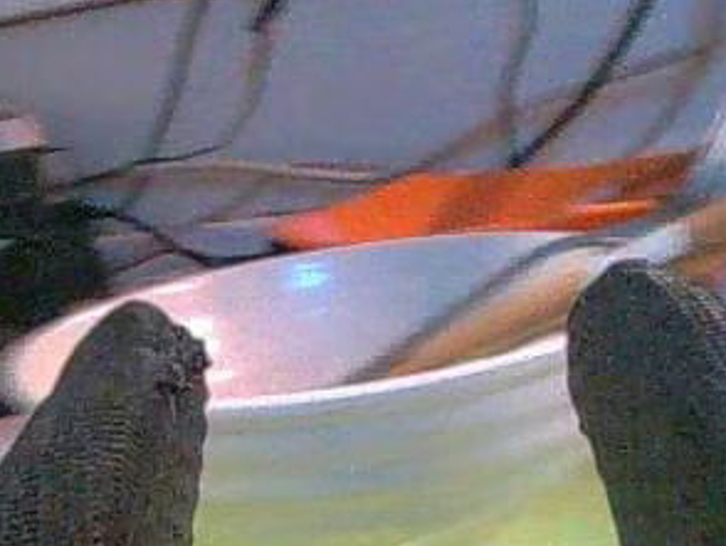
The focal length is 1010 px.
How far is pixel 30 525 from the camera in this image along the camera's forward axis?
67 millimetres

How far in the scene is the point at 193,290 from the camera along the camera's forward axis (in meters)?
0.310

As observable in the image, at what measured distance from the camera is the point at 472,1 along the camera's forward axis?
61.5 centimetres

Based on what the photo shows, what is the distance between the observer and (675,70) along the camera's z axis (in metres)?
0.603

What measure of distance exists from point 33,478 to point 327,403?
11.3cm

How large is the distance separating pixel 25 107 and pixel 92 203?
91 millimetres

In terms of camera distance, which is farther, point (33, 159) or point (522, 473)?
point (33, 159)

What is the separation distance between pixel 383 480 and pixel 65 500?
133mm

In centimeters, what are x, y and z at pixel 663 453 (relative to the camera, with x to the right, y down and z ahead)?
(2.4, 1.5, 8.2)

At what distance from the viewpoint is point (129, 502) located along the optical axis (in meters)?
0.073

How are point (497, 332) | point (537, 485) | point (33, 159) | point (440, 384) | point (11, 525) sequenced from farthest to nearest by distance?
point (33, 159) → point (497, 332) → point (537, 485) → point (440, 384) → point (11, 525)

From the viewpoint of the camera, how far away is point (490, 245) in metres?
0.307

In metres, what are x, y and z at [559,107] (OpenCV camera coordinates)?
(0.119, -0.100, 0.614)

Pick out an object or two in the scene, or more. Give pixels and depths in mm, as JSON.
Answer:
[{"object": "bowl", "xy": [361, 401], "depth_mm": 183}]

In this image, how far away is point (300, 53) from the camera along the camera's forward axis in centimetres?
64.6

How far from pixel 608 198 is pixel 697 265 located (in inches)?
9.21

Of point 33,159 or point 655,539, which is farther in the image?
point 33,159

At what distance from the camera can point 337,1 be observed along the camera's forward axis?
2.077ft
